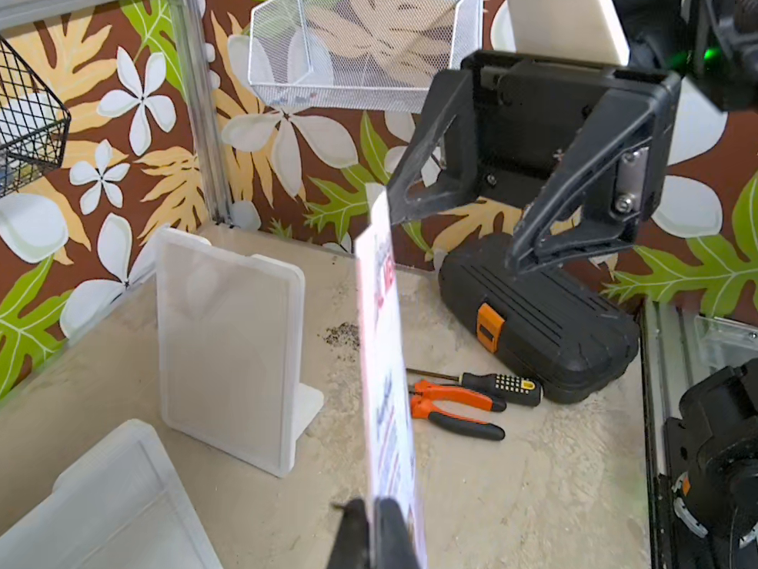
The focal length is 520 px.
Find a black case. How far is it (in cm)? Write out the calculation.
Pixel: (565, 342)
Edge pixels: (449, 253), (616, 377)
Span in pixels = √((616 - 449)² + (377 - 253)²) = 208 px
True span ≈ 25.4 cm
Distance = focal length · true span / span in pixels = 520 · 25.4 / 208 = 63.5 cm
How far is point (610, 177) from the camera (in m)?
0.216
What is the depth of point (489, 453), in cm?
56.4
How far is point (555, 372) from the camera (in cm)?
59.0
